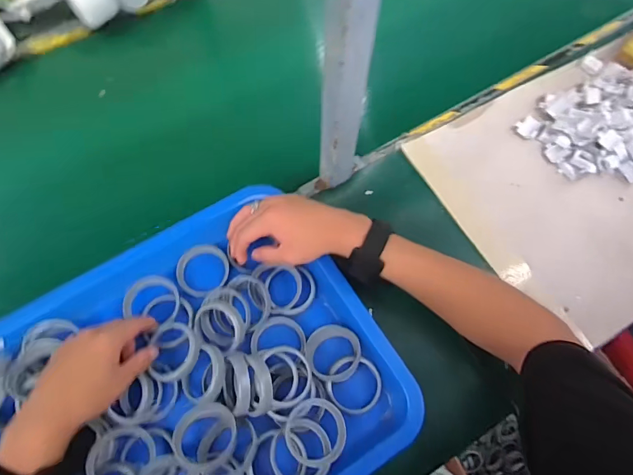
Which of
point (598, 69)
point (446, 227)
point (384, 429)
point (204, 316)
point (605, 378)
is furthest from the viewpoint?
point (598, 69)

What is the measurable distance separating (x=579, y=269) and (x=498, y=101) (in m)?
0.25

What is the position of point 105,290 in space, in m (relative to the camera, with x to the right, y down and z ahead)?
(-0.236, 0.059, 0.470)

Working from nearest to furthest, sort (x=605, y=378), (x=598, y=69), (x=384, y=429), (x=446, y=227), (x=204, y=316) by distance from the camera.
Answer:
(x=605, y=378), (x=384, y=429), (x=204, y=316), (x=446, y=227), (x=598, y=69)

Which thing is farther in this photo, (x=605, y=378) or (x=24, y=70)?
(x=24, y=70)

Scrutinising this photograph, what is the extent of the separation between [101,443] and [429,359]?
353mm

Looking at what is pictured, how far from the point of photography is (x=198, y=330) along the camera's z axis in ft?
1.52

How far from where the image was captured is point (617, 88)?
1.886 feet

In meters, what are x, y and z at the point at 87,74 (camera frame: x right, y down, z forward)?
(-0.337, -0.240, 0.617)

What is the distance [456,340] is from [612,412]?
0.17 meters

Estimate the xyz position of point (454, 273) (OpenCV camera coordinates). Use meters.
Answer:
(0.139, 0.036, 0.422)

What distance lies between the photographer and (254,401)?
0.41 m

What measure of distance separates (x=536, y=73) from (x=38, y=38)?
74.6cm

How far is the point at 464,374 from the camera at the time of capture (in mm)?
467

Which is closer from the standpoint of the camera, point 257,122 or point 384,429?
point 384,429

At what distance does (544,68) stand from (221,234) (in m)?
0.52

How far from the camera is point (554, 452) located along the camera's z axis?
36.3 cm

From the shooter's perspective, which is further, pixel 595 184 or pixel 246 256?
pixel 595 184

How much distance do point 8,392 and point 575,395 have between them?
0.52 metres

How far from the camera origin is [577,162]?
54.8cm

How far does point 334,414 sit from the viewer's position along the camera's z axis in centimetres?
42.6

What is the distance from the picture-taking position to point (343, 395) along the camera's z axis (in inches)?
17.43

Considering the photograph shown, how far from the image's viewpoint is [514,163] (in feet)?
1.84
